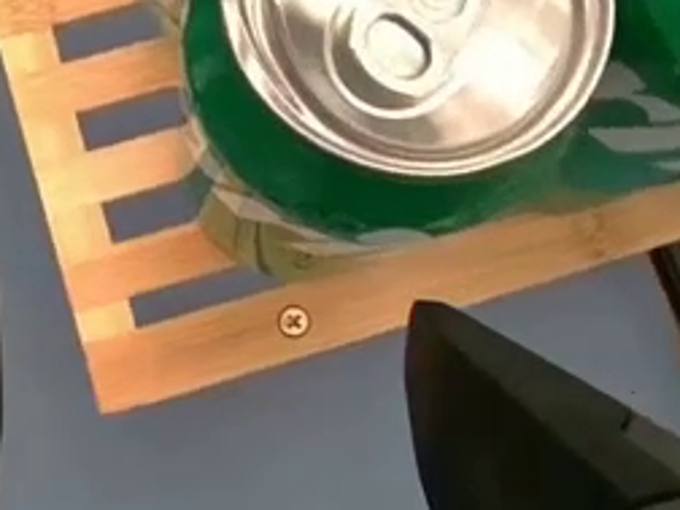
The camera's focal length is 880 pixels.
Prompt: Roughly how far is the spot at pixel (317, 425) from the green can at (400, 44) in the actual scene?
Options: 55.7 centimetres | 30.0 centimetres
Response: 30.0 centimetres

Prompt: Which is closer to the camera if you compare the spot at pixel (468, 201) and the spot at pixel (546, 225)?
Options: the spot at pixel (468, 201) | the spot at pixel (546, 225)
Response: the spot at pixel (468, 201)

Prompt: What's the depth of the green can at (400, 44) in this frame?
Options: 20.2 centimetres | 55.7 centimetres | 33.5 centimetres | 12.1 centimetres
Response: 12.1 centimetres

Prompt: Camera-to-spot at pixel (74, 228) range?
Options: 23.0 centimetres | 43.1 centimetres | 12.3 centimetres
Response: 23.0 centimetres

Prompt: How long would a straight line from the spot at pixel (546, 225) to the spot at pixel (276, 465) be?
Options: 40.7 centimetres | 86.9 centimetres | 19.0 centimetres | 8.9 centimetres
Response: 19.0 centimetres

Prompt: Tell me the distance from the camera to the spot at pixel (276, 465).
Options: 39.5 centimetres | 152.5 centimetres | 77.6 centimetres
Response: 39.5 centimetres

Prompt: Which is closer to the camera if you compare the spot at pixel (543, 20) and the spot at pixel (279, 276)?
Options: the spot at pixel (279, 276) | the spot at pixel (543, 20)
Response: the spot at pixel (543, 20)

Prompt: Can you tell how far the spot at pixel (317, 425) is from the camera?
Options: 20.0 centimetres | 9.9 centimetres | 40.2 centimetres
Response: 40.2 centimetres

